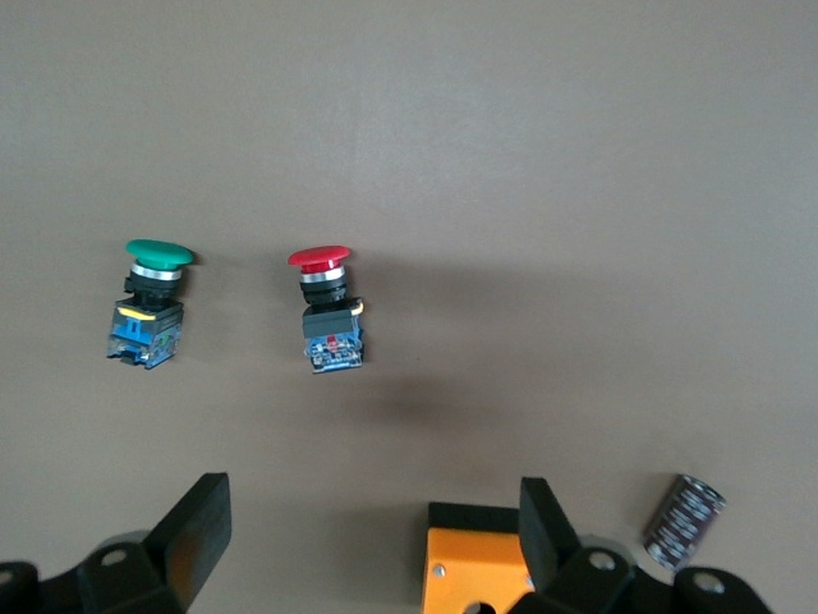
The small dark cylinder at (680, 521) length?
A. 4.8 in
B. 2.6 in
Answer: B
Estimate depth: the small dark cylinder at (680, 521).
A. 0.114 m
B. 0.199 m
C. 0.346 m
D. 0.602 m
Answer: C
